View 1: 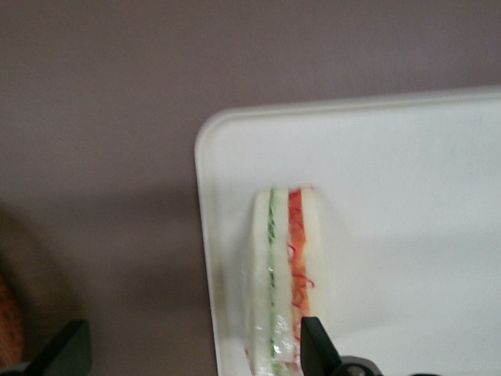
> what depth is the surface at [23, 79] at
around 31.0 centimeters
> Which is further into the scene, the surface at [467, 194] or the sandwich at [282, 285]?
the surface at [467, 194]
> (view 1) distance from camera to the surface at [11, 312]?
around 29.8 centimeters
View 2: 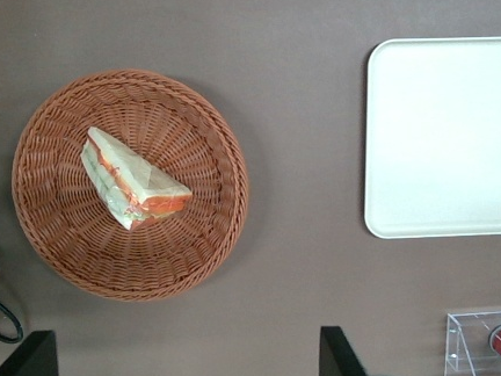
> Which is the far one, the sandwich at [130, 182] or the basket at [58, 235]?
the basket
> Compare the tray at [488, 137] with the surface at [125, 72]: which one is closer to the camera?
the surface at [125, 72]
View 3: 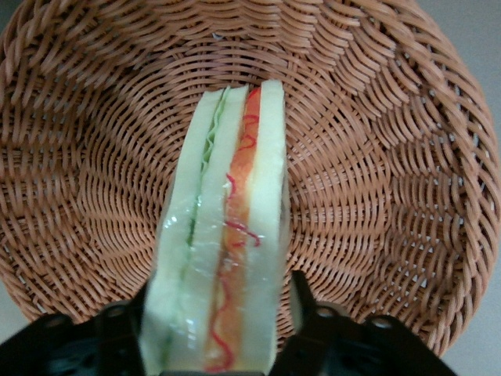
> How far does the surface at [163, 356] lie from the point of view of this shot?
around 11.3 centimeters
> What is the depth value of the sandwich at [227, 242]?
around 12.1 centimeters
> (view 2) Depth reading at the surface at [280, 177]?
around 61.8 centimeters
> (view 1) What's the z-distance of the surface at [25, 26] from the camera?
around 30.4 centimeters
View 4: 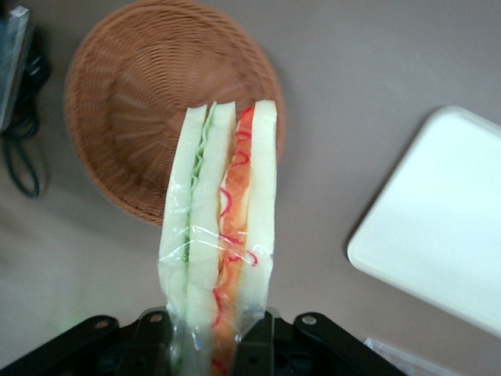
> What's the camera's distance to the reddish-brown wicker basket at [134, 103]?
around 43.5 centimeters
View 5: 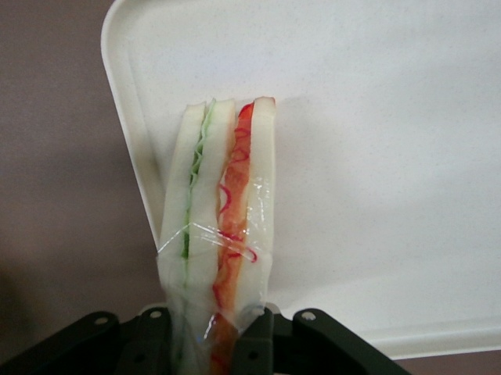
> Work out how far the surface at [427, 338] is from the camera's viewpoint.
around 23.6 centimeters
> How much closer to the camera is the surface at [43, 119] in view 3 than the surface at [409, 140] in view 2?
42.4 centimeters
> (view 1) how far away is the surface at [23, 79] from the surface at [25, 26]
around 4.3 centimeters
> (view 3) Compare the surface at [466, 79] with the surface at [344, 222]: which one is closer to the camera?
the surface at [466, 79]
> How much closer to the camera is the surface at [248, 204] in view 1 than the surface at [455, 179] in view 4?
11.8 centimeters
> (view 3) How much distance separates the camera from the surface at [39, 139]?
around 19.0 centimeters
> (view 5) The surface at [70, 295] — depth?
around 23.9 centimeters
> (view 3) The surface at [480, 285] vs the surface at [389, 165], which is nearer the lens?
the surface at [480, 285]
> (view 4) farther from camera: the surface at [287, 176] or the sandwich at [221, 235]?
the surface at [287, 176]
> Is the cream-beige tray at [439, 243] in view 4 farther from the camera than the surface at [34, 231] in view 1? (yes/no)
yes
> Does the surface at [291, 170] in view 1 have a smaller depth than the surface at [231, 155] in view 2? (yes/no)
yes
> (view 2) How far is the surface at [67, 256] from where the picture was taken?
around 59.3 centimeters
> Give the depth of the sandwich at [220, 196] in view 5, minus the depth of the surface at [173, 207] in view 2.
-42.9 centimeters
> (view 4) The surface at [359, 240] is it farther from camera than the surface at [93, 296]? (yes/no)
no
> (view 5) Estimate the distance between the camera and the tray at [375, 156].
around 19.6 centimeters
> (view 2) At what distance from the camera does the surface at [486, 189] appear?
around 62.6 centimeters
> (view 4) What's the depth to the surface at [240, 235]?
around 11.5 centimeters
